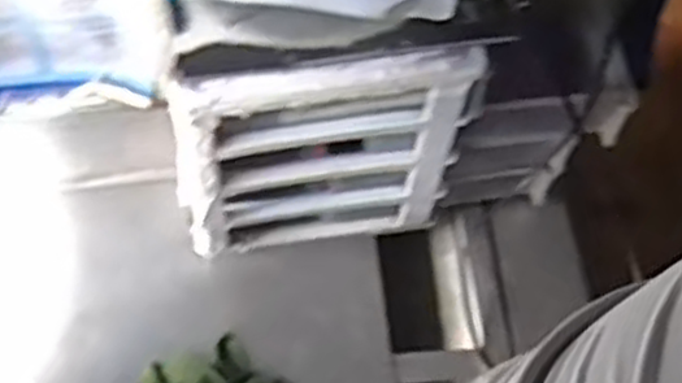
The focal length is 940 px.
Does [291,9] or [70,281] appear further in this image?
[70,281]

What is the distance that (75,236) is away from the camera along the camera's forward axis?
2.757 feet

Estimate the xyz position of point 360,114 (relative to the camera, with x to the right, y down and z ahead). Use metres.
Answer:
(0.013, -0.055, 0.670)

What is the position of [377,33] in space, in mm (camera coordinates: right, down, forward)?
(24, -107, 636)

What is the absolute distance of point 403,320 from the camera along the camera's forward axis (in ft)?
2.813

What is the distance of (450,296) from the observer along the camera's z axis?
33.56 inches

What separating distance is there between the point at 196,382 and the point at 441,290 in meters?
0.238

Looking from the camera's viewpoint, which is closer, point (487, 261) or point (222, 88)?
point (222, 88)

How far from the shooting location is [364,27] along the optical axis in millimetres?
633

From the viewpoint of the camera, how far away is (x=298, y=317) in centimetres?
81.3

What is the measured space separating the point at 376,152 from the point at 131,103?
0.910ft

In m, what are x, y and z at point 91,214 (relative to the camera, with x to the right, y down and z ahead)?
(-0.227, 0.021, 0.847)

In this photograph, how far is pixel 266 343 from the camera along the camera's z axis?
2.628 ft

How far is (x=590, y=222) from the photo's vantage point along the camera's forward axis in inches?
58.75

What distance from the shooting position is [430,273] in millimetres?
870

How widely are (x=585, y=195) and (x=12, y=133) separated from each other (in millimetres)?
924

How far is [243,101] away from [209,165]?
80 mm

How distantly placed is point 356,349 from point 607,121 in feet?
0.909

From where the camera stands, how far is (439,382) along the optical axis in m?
0.790

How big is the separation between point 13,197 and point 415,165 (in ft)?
1.211

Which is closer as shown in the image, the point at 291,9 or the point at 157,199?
the point at 291,9
